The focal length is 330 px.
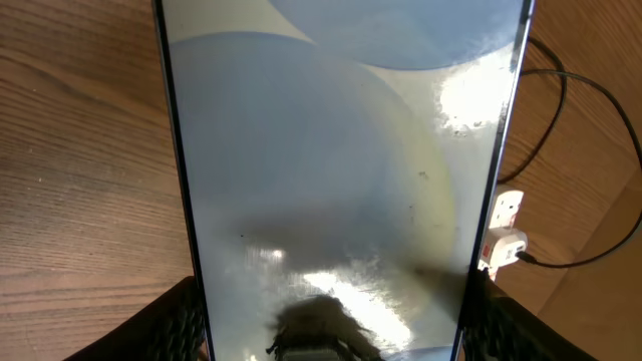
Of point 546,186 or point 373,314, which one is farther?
point 546,186

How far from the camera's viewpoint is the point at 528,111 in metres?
0.445

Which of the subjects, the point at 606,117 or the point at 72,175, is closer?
the point at 72,175

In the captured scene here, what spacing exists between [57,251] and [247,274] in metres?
0.269

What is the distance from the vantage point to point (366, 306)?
89 millimetres

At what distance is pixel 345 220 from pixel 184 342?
0.170 ft

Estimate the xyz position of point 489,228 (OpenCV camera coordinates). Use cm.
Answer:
(24.2, 6.8, 47.0)

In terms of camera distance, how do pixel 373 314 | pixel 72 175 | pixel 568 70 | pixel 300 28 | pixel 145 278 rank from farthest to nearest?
pixel 568 70 → pixel 145 278 → pixel 72 175 → pixel 373 314 → pixel 300 28

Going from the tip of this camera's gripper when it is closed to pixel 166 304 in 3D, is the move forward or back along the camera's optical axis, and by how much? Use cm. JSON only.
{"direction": "back", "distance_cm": 2.0}

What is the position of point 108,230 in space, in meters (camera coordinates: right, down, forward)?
(-0.181, 0.041, 0.274)

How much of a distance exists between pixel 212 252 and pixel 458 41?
7.4 cm

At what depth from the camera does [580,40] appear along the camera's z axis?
43.3 cm

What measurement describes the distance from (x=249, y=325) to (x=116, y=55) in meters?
0.229

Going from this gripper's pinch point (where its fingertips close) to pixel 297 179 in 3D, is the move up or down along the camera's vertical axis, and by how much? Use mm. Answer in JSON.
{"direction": "up", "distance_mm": 34}

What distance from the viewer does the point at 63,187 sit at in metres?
0.248

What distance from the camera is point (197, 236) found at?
8.0 cm

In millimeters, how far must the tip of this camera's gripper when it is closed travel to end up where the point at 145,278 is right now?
273

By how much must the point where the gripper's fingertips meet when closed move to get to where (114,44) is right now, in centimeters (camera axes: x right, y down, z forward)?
(-14.5, -13.0, 13.2)

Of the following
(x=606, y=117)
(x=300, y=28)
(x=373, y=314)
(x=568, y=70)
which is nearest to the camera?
(x=300, y=28)

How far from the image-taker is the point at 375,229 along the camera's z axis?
8.1 cm

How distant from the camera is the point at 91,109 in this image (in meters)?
0.236

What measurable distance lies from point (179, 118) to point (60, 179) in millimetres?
242

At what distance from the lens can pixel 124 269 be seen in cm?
29.4

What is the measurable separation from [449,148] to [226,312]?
7.1cm

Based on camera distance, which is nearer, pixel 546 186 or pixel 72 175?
pixel 72 175

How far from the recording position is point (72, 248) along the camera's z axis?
0.268m

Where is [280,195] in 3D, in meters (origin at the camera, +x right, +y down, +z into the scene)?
(-0.010, 0.003, 0.078)
